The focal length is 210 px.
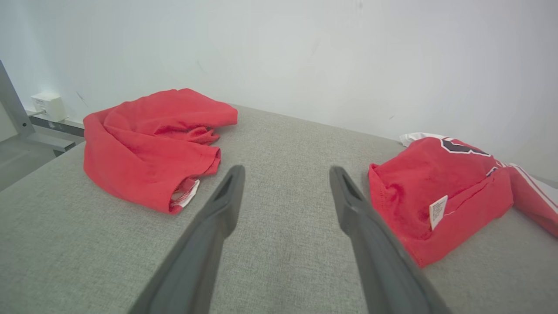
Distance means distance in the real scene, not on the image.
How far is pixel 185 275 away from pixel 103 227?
19.1 centimetres

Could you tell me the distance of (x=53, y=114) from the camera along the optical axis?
721 mm

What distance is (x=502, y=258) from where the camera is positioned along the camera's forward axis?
0.219 metres

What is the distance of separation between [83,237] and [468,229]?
38.5 cm

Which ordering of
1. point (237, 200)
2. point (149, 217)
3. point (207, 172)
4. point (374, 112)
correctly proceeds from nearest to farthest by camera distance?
point (237, 200)
point (149, 217)
point (207, 172)
point (374, 112)

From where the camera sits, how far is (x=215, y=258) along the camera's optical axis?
0.231 ft

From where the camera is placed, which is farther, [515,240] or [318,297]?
[515,240]

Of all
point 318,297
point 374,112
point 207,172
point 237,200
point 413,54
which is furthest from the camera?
point 374,112

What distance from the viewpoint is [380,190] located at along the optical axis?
248 mm

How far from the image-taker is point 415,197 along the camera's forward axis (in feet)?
0.774

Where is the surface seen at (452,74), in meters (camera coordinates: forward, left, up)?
(0.531, -0.443, 0.194)

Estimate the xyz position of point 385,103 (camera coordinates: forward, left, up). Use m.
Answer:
(0.589, -0.296, 0.129)

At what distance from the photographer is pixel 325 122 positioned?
63.6 cm

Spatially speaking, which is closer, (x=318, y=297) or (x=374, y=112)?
(x=318, y=297)

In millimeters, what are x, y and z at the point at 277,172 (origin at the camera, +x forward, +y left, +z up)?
(275, 1, -29)

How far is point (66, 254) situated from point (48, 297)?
33 mm

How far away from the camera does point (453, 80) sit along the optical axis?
538 mm

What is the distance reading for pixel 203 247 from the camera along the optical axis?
6.6 centimetres

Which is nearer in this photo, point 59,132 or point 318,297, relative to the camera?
point 318,297

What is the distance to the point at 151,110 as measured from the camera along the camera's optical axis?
331 mm

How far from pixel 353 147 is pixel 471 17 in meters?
0.448

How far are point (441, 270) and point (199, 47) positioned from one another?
26.20 inches

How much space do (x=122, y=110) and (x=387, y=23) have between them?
1.892 ft
